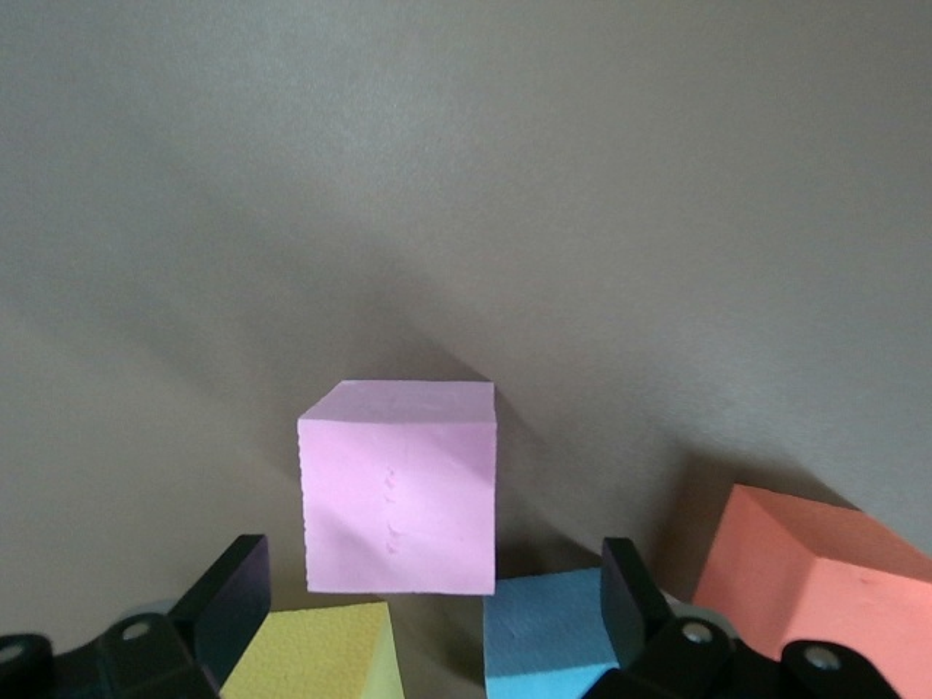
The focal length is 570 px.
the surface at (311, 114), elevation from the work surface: 0.0 cm.
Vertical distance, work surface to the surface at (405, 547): 6.2 cm.
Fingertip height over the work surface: 7.9 cm.
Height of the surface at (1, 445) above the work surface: 0.0 cm.
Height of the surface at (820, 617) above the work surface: 6.0 cm.
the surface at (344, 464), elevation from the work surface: 6.2 cm.
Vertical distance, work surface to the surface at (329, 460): 6.2 cm.
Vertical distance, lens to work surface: 23.0 cm.
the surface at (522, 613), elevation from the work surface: 2.6 cm.
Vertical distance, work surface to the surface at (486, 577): 6.2 cm.
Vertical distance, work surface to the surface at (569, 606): 2.5 cm.
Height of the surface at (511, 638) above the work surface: 4.0 cm.
